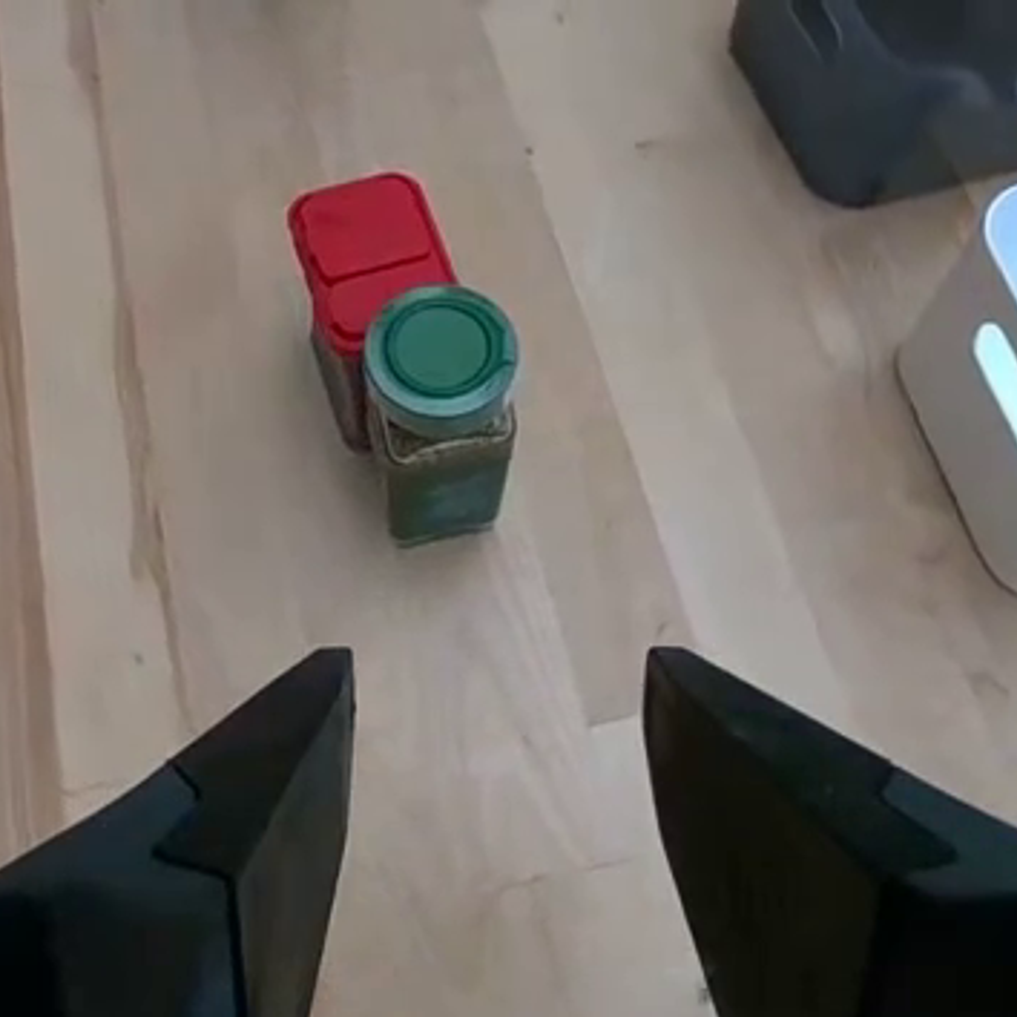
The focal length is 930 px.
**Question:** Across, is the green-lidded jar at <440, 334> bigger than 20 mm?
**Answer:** Yes

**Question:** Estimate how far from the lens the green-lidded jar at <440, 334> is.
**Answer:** 27.0 cm

